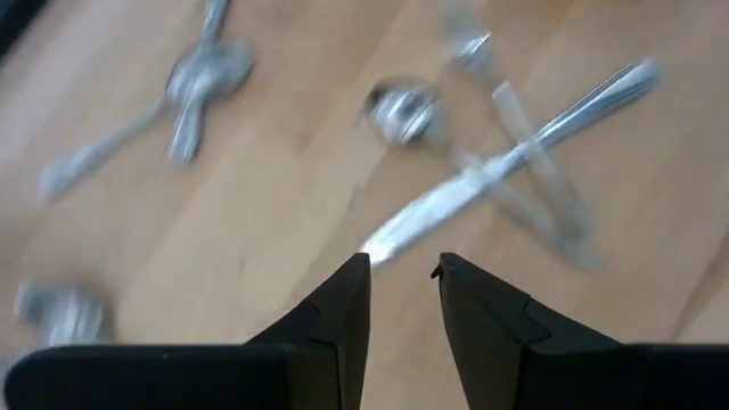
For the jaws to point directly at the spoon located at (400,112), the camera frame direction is up.
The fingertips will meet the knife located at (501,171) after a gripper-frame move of 7.1 cm to the right, 0.0 cm up and 12.1 cm forward.
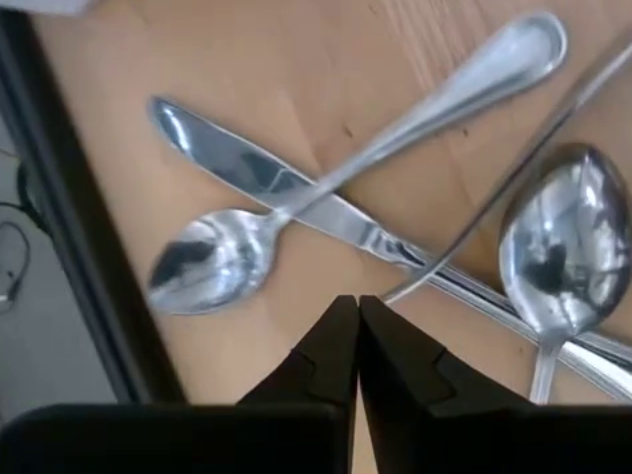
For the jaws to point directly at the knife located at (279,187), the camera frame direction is up.
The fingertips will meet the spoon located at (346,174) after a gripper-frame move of 0.2 cm to the left, 2.2 cm up and 6.7 cm forward.
